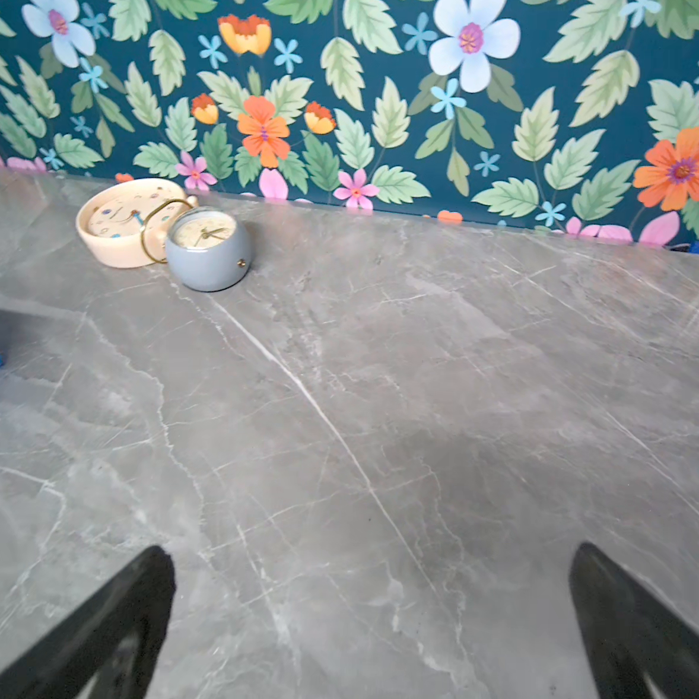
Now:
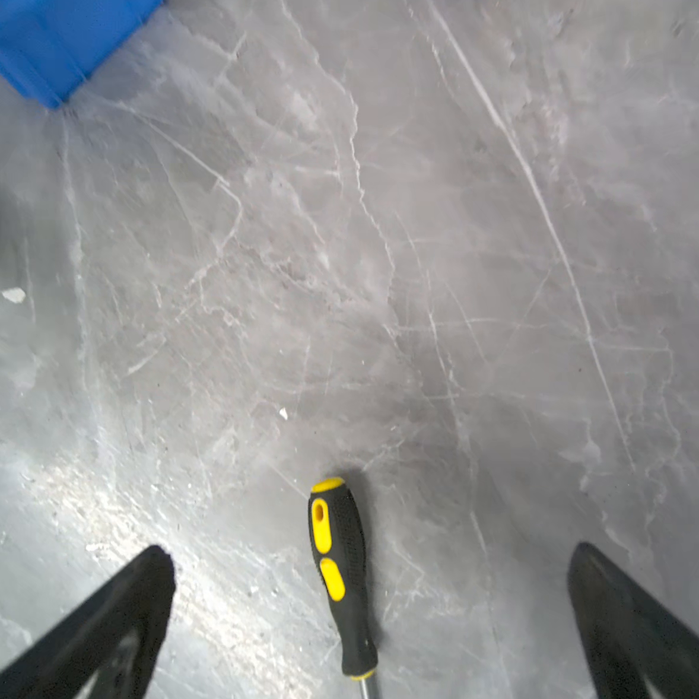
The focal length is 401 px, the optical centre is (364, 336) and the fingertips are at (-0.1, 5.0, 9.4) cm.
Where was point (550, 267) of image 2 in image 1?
[328, 445]
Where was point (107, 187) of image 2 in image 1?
out of view
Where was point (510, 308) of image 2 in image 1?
[303, 492]
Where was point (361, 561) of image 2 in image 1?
out of view
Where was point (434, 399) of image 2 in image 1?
[250, 603]
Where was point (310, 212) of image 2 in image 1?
[127, 480]
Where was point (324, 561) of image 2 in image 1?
out of view
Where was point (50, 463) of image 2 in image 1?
out of view
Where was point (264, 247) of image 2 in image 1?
[85, 527]
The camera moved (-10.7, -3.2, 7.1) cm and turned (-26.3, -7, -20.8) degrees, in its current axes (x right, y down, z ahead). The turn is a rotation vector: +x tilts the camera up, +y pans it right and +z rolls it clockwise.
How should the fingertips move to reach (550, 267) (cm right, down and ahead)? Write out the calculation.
Match in image 1: (328, 445)
Lens distortion: small
Corrected for the turn = (328, 445) rotated by (26.3, 7, 20.8) degrees = (375, 250)
Disparity in x = 375 - 550 = -175 px
Pixels from centre = 375 - 364 = 11 px
Depth = (focal length · move right - pixels from centre · move ahead) / disparity = (401 · (-10.7) - 11 · 7.1) / (-175) = (-4290.7 - 78.1) / (-175) = -4368.8 / (-175) = 25.0 cm
Right of the camera ≈ 11.6 cm
Down from the camera ≈ -4.0 cm
Offset = (right, down, depth) - fingertips = (11.6, -4.0, 25.0) - (-0.1, 5.0, 9.4) = (11.7, -9.0, 15.6) cm
Between the fingers? no
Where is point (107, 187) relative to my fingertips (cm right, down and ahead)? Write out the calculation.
Match in image 1: out of view, so can't triangulate
Depth ≈ 25.5 cm
Right of the camera ≈ -16.5 cm
Down from the camera ≈ -8.9 cm
Offset = (right, down, depth) - fingertips = (-16.5, -8.9, 25.5) - (-0.1, 5.0, 9.4) = (-16.4, -13.9, 16.1) cm
Between the fingers? no
